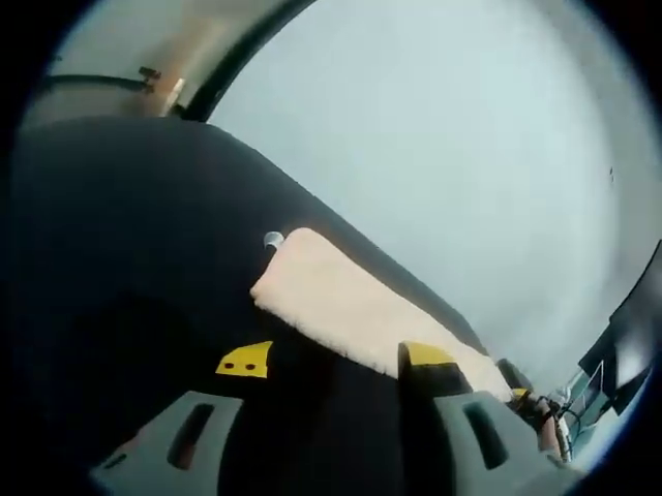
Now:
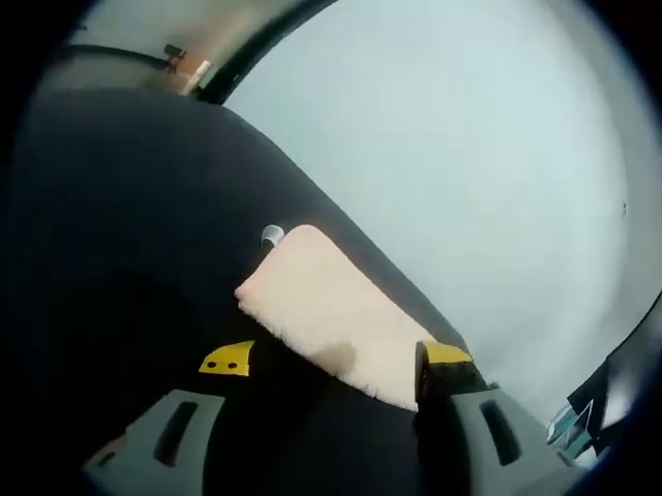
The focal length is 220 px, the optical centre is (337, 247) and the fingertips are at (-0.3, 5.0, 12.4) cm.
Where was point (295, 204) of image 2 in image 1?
[290, 210]
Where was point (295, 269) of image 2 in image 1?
[302, 268]
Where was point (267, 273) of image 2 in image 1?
[275, 273]
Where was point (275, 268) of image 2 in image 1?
[282, 267]
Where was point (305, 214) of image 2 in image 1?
[301, 218]
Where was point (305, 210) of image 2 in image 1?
[300, 215]
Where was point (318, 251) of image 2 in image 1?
[317, 250]
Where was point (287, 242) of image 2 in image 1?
[288, 244]
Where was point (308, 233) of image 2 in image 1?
[306, 235]
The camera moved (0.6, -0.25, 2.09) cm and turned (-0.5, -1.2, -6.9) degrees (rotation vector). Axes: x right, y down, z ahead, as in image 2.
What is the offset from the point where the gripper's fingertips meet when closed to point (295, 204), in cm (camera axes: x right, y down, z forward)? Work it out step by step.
In image 1: (290, 210)
Lens distortion: small
Without the rotation = (290, 210) rotated by (0.5, 1.2, 6.9) degrees = (300, 203)
Shift in x = 300 - 295 = 5 px, too small to triangulate
Depth ≈ 33.3 cm
Right of the camera ≈ -6.5 cm
Down from the camera ≈ -6.7 cm
From the fingertips = (right, down, depth) - fingertips = (-6.5, -6.7, 33.3) - (-0.3, 5.0, 12.4) = (-6.2, -11.7, 20.9) cm
If I closed now, would that point be between the fingertips? no
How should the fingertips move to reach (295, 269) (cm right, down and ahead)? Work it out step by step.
In image 1: (302, 268)
Lens distortion: small
Without the rotation = (302, 268) rotated by (0.5, 1.2, 6.9) degrees = (305, 262)
Shift in x = 305 - 295 = 10 px
Pixels from centre = 305 - 337 = -32 px
Depth = (focal length · move right - pixels from centre · move ahead) / shift = (220 · 0.6 - (-32) · 2.09) / 10 = (132 - (-66.88)) / 10 = 198.88 / 10 = 19.9 cm
Right of the camera = (x - centre x) · depth / focal length = (295 - 337) · 19.9 / 220 = -3.8 cm
Down from the camera = (y - centre y) · depth / focal length = (269 - 247) · 19.9 / 220 = 2.0 cm
From the fingertips = (right, down, depth) - fingertips = (-3.8, 2.0, 19.9) - (-0.3, 5.0, 12.4) = (-3.5, -3.0, 7.5) cm
If I closed now, would that point be between the fingertips? no
